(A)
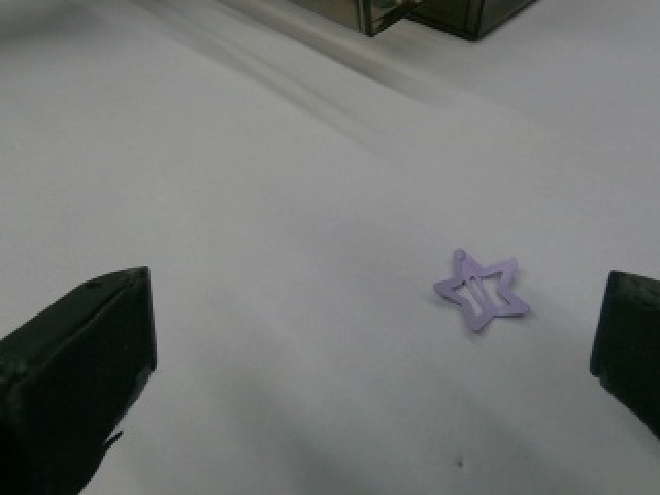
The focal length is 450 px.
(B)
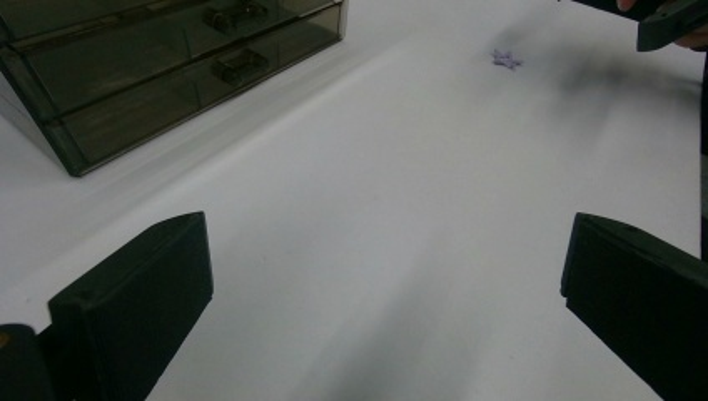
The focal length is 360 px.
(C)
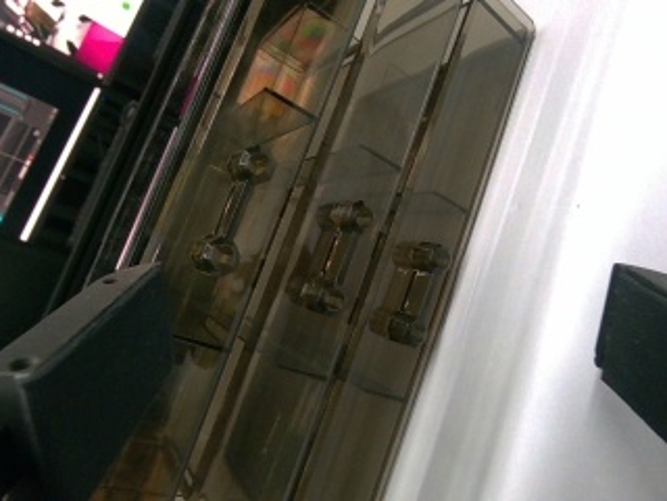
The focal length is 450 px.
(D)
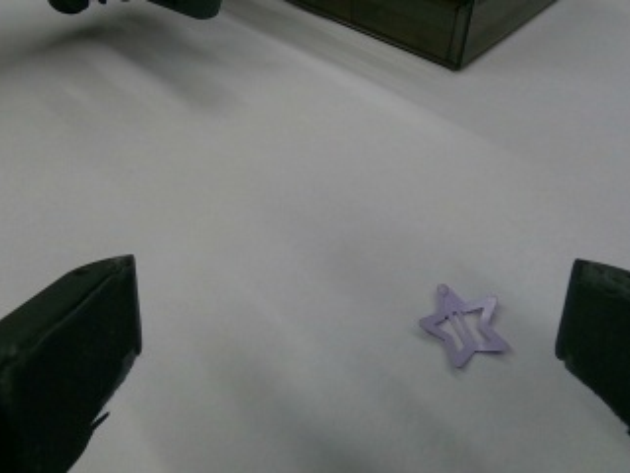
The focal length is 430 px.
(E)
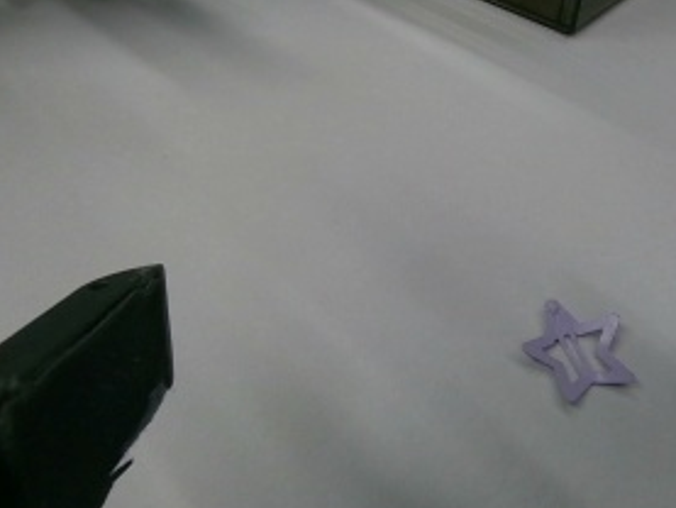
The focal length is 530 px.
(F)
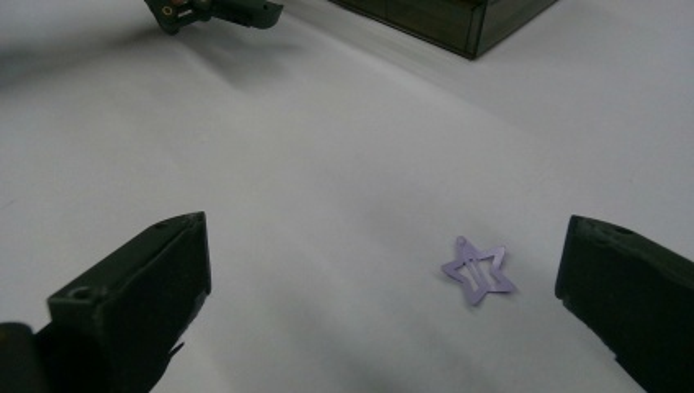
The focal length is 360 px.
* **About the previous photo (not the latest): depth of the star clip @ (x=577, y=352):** 14.1 centimetres
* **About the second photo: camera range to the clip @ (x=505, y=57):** 34.4 centimetres
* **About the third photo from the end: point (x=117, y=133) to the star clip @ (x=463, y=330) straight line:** 19.9 centimetres
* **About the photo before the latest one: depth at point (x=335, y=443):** 13.9 centimetres
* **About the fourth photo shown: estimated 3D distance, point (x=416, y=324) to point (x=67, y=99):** 23.9 centimetres
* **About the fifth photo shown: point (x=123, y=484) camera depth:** 14.2 centimetres
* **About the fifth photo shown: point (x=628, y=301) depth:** 14.8 centimetres
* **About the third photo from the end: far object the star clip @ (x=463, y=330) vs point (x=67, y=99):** point (x=67, y=99)
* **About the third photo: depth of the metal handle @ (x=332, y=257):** 13.7 centimetres
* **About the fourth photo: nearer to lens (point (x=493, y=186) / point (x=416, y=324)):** point (x=416, y=324)
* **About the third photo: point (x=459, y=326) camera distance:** 15.8 centimetres
